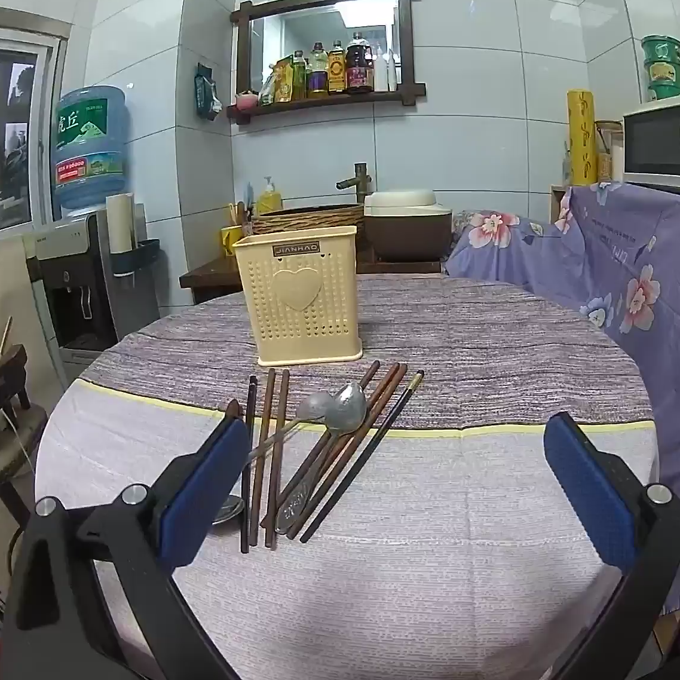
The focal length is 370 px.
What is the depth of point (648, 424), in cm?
27.6
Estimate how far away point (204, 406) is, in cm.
35.4
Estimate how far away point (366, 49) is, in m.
1.086
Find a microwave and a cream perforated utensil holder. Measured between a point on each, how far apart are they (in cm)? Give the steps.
Microwave: at (671, 137), depth ≈ 66.0 cm
Cream perforated utensil holder: at (297, 275), depth ≈ 40.3 cm
Difference across the image ≈ 91.1 cm
Depth difference = 66.0 - 40.3 = 25.7 cm
Total distance = √(difference across the image² + depth difference²) = √(91.1² + 25.7²) = 94.7 cm
